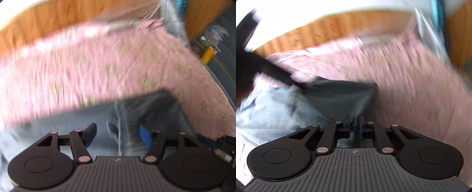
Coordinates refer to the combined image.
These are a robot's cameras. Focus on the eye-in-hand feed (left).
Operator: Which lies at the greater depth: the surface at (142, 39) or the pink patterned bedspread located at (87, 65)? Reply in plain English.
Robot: It would be the surface at (142, 39).
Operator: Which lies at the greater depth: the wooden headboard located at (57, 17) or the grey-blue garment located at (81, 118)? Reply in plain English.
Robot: It would be the wooden headboard.
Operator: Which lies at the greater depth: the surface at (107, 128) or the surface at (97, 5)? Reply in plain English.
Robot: It would be the surface at (97, 5).
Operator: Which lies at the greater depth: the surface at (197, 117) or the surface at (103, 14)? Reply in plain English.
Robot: It would be the surface at (103, 14).
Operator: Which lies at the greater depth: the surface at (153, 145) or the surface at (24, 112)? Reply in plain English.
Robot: It would be the surface at (24, 112).
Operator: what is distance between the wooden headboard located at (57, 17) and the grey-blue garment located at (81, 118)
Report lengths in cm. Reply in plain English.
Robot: ~48.8cm
